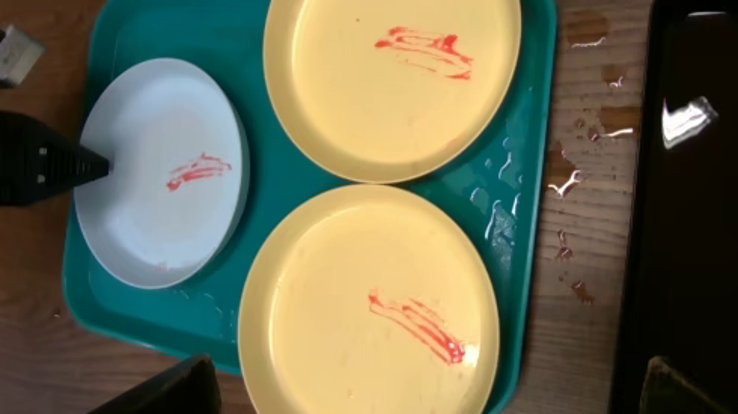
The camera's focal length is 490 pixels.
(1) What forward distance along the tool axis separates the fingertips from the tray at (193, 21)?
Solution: Approximately 36.6 cm.
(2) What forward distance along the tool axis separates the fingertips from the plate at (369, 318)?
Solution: Approximately 19.3 cm.
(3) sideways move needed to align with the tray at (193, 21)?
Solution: 20.2 cm to the left.
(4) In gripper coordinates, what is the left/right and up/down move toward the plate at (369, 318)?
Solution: 4.0 cm to the left and 13.4 cm down.
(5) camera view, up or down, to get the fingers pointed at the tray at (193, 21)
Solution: Up.
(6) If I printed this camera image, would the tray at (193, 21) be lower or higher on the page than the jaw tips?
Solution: Higher.
